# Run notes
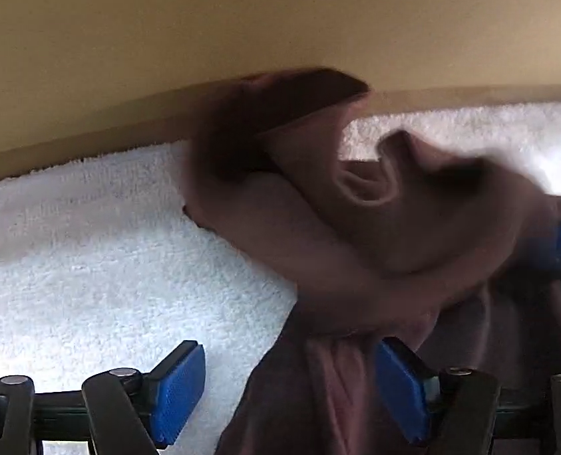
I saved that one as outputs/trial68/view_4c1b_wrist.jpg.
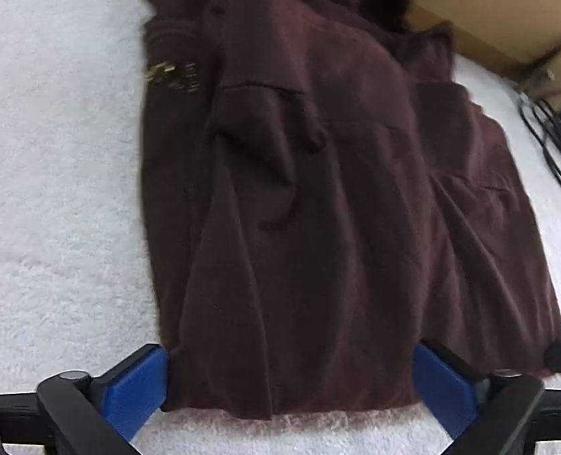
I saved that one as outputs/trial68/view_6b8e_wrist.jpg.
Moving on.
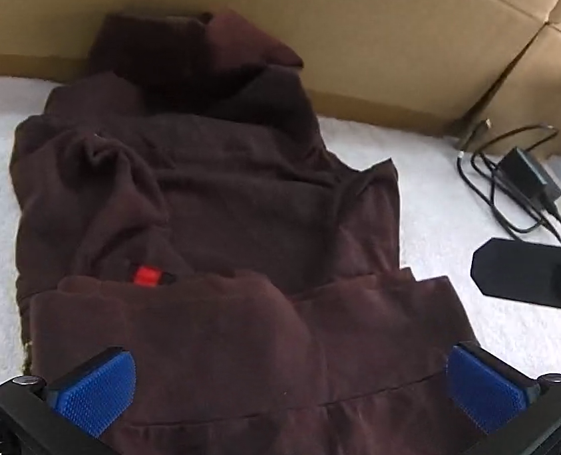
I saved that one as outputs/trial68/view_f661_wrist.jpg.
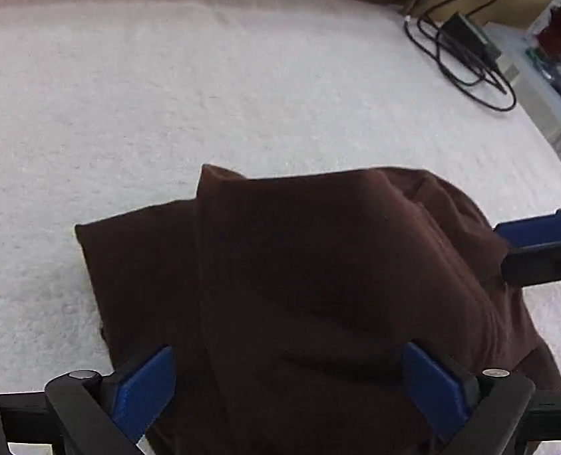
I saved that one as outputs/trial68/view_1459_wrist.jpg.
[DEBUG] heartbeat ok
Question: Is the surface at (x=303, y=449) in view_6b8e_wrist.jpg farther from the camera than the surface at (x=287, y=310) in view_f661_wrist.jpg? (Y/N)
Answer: N

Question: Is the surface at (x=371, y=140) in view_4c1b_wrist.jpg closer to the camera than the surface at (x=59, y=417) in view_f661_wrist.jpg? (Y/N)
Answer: N

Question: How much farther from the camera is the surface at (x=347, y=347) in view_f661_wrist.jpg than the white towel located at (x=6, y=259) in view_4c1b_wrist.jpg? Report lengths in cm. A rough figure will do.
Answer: 8

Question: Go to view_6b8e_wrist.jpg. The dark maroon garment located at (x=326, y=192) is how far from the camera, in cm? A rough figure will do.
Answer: 20

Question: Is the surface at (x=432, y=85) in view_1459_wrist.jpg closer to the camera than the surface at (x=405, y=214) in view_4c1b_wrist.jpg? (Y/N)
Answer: N

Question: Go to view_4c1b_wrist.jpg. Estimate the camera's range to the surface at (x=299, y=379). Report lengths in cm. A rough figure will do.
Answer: 15

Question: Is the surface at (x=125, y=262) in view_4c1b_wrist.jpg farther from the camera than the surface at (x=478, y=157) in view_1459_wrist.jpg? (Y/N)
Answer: N

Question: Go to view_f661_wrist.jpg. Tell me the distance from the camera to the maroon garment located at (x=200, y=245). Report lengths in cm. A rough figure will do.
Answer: 27

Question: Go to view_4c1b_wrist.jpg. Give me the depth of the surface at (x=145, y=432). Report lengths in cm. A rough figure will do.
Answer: 8

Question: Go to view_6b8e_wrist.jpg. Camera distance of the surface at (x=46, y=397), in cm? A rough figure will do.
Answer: 8

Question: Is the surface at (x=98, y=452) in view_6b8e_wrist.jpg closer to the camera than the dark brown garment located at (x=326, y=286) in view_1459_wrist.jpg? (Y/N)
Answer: Y

